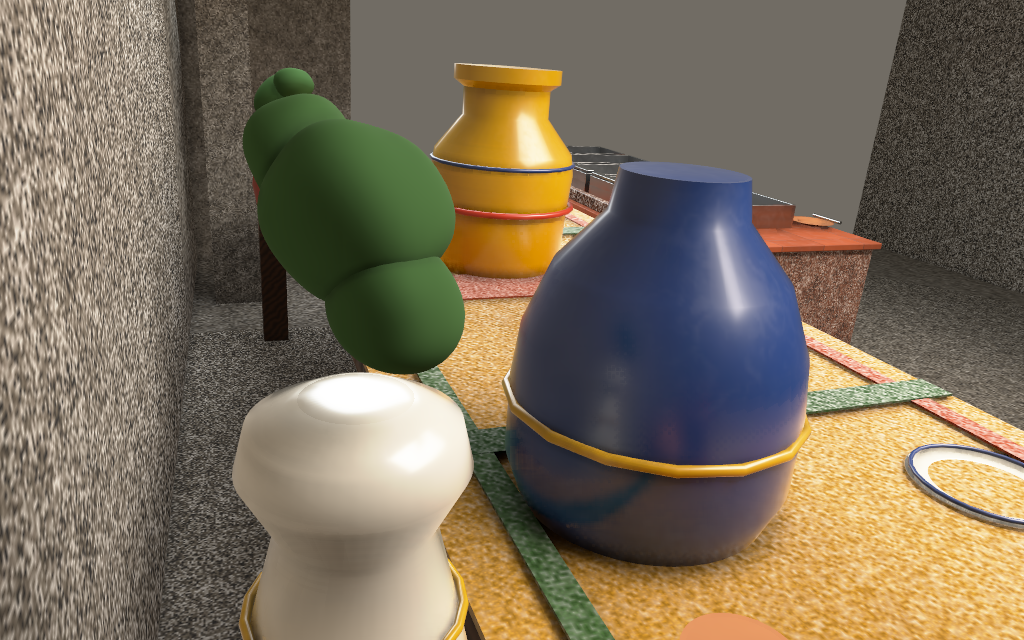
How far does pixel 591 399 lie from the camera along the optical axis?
0.936 m

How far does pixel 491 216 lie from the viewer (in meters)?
2.089

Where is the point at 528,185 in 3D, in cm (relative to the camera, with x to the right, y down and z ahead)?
(4.7, -38.1, 208.3)

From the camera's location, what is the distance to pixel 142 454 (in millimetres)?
1821

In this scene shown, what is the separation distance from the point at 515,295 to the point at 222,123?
264.5 centimetres

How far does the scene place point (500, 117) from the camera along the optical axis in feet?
6.865

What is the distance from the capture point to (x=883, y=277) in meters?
5.911

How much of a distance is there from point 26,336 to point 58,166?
349 millimetres

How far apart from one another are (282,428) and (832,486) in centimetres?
99.3

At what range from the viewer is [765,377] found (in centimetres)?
92.3

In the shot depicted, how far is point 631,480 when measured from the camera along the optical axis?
0.937 meters

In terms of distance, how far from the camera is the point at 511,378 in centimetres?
109.2

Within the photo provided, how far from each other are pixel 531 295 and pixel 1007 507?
47.63 inches

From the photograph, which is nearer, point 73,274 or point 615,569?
point 615,569

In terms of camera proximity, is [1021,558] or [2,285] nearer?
[2,285]

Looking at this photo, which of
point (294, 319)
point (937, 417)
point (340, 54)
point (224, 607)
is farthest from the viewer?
point (340, 54)

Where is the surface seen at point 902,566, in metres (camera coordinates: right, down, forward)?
(0.552, 0.349, 1.039)

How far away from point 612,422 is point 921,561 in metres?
0.524

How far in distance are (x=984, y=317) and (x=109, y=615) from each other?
5.502m

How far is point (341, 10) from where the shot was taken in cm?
484.8

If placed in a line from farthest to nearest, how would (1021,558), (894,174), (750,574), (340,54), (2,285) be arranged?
(894,174) → (340,54) → (1021,558) → (750,574) → (2,285)

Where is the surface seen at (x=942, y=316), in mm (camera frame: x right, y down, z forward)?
(2942, -24, 5020)

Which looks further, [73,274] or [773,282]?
[73,274]
